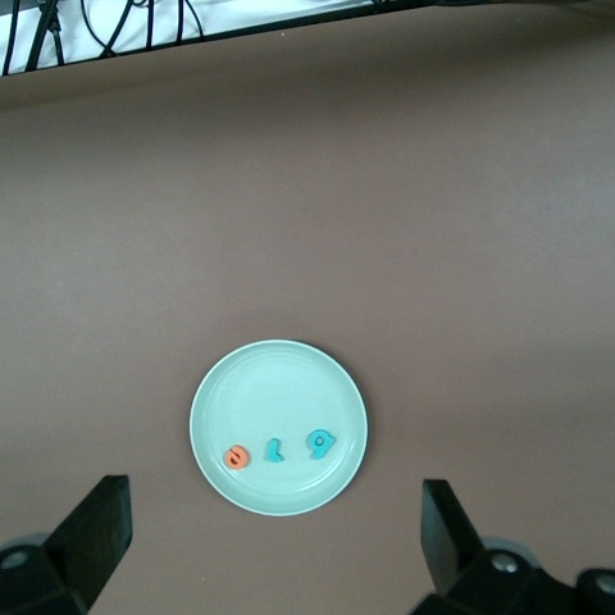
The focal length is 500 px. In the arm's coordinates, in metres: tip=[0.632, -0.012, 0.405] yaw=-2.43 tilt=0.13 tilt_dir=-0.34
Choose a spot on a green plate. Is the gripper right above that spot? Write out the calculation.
Green plate: at (283, 377)
Where the gripper would land: (323, 361)
Gap right in the image ≈ -0.046 m
Gap up in the image ≈ -0.018 m
Image right, in the arm's axes = (cos(yaw), sin(yaw)) = (cos(-2.43), sin(-2.43)) = (-0.757, -0.653)
Image up, in the arm's axes = (-sin(yaw), cos(yaw)) = (0.653, -0.757)
Move = gap right × image right + gap up × image up = -0.046 × (-0.757, -0.653) + (-0.018) × (0.653, -0.757) = (0.023, 0.044) m
New position = tip + move = (0.632, -0.012) + (0.023, 0.044) = (0.655, 0.032) m
Length of the move = √(0.023² + 0.044²) = 0.050 m
Lined up (within 0.02 m)? 0.050 ≥ 0.02, so no
